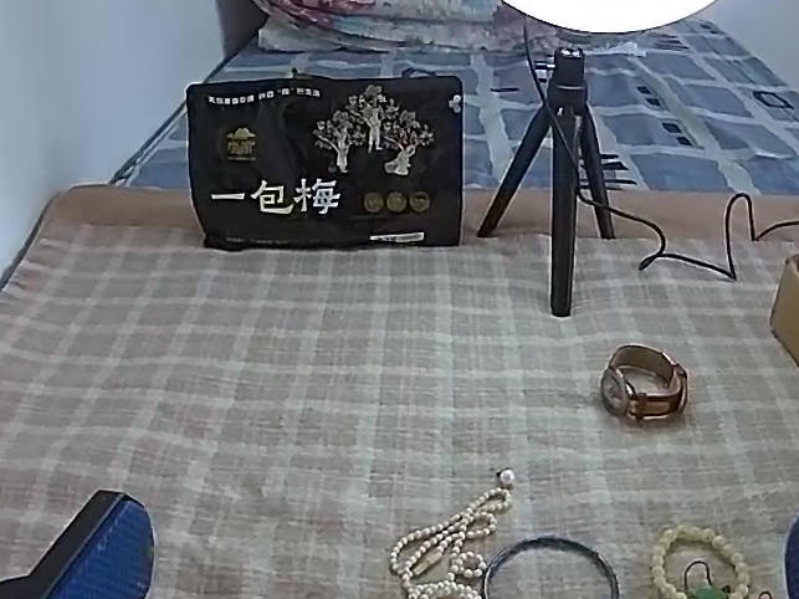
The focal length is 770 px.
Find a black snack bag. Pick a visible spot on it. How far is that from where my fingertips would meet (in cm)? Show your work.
Where the fingertips would meet: pixel (460, 486), depth ≈ 13.1 cm
Black snack bag: pixel (328, 168), depth ≈ 63.4 cm
Forward = object depth − fingertip depth = 63.4 − 13.1 = 50.3 cm
Right of the fingertips ≈ -11.2 cm
Down from the fingertips ≈ -13.5 cm
Distance = √(forward² + right² + down²) = √(50.3² + (-11.2)² + (-13.5)²) = 53.3 cm
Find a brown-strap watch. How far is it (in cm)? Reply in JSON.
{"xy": [645, 385], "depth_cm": 51.6}
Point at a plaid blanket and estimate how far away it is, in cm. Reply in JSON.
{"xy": [235, 398], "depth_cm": 48.8}
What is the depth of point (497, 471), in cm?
44.8
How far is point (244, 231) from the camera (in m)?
0.647
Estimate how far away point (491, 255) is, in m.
0.661
